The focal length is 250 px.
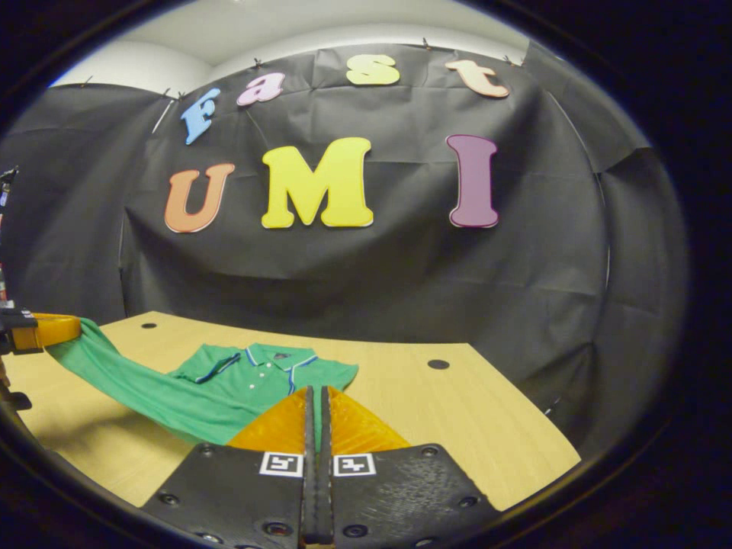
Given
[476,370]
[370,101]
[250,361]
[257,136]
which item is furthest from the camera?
[257,136]

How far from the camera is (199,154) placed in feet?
2.297

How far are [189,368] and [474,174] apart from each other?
2.869 feet

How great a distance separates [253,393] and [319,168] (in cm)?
67.6

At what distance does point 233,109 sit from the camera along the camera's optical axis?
2.209 ft

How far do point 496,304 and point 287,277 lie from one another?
61.7 centimetres

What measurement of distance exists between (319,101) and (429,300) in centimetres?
83.2

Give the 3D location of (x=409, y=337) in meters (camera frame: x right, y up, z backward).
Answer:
(0.136, -0.209, -0.697)

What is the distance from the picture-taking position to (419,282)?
66.7cm

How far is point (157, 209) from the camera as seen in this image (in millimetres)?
671

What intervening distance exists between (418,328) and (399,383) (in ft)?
0.882

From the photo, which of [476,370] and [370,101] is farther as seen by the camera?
[370,101]

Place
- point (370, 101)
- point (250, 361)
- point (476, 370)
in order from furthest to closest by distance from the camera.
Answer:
point (370, 101) > point (476, 370) > point (250, 361)

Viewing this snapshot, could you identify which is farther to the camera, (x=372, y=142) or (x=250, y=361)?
(x=372, y=142)

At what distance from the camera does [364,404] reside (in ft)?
1.199

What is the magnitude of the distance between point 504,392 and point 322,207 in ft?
2.296

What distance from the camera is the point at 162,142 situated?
2.225ft

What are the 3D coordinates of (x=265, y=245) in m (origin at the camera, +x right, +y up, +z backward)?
(-0.301, 0.101, -0.690)

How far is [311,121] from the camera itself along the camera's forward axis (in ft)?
2.114

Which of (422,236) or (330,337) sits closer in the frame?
(422,236)

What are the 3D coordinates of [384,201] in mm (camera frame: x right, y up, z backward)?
(56, 223, -636)

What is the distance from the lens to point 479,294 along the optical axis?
25.11 inches

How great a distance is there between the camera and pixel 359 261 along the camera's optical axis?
666 mm
